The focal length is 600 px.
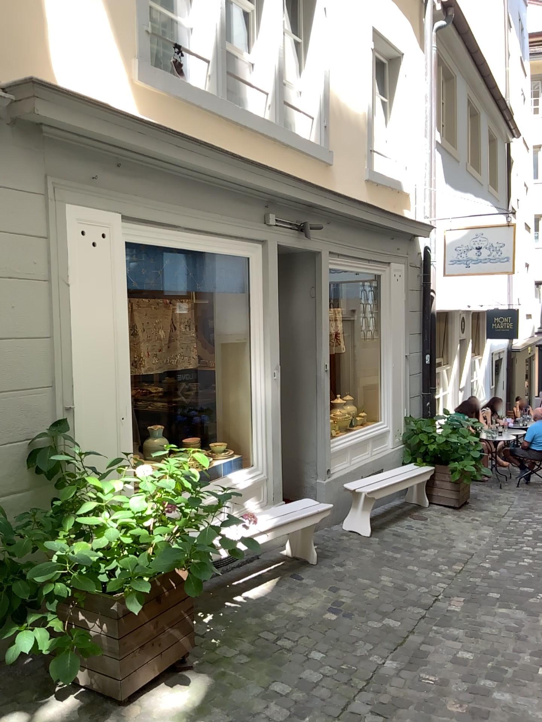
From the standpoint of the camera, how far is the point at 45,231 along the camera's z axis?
3209mm

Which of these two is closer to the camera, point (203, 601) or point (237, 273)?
point (203, 601)

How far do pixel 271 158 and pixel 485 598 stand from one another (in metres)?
3.69

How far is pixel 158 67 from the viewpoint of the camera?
12.8ft

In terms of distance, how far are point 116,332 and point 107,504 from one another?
125 cm

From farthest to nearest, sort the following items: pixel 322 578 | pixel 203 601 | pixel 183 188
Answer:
pixel 322 578 > pixel 183 188 > pixel 203 601

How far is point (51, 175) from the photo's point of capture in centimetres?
322

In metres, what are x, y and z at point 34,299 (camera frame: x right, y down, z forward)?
(-1.25, -0.32, 3.17)

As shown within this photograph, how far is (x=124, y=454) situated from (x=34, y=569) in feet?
3.13

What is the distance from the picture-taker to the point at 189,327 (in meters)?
4.83

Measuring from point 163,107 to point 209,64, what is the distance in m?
0.90

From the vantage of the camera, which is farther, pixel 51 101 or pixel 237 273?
pixel 237 273

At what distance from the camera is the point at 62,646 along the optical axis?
103 inches

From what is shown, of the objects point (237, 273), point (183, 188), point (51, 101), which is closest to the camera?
point (51, 101)

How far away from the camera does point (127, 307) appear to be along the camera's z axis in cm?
387

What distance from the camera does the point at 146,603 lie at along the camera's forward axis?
2.90 meters

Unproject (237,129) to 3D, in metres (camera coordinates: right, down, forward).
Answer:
(-0.27, -1.77, 4.65)

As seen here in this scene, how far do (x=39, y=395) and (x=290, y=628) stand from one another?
2.03 metres

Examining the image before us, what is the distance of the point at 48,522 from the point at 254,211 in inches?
115

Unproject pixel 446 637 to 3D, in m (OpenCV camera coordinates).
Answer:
(1.06, 1.69, 3.65)

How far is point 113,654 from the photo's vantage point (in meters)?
2.74

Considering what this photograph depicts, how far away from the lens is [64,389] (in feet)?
11.0
